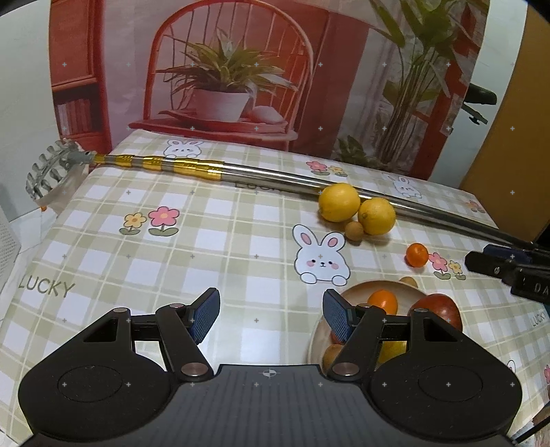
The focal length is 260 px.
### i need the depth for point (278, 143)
approximately 68 centimetres

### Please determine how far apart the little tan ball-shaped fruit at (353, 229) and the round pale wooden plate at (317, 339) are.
approximately 17 centimetres

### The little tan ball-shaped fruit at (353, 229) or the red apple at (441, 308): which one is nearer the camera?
the red apple

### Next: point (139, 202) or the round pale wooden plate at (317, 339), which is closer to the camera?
the round pale wooden plate at (317, 339)

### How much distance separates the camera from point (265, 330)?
approximately 24 centimetres

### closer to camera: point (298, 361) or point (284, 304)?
point (298, 361)

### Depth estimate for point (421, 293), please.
approximately 26 centimetres

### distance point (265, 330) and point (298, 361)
approximately 4 centimetres

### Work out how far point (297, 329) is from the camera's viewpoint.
approximately 24 centimetres

